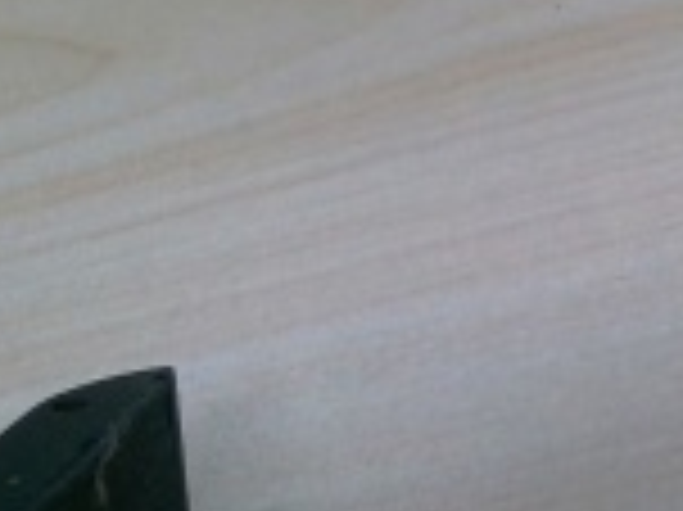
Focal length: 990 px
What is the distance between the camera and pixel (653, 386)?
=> About 4.2 inches
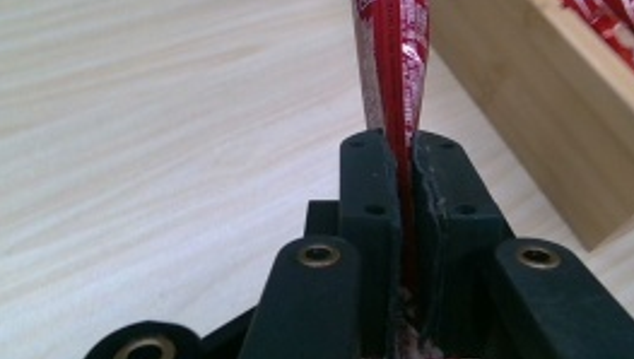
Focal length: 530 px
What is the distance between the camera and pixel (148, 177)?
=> About 9.7 inches
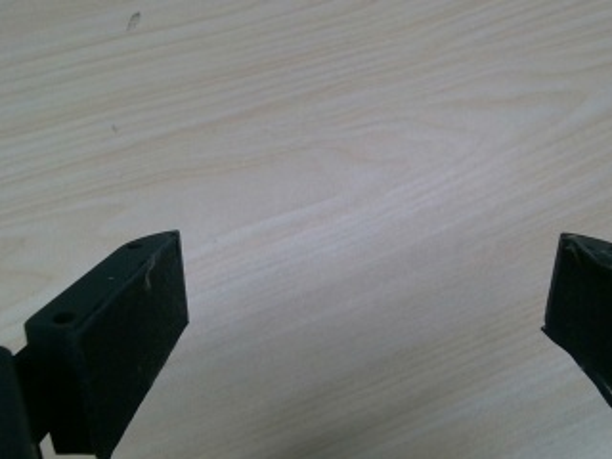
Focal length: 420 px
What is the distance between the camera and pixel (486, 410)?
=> About 4.9 inches
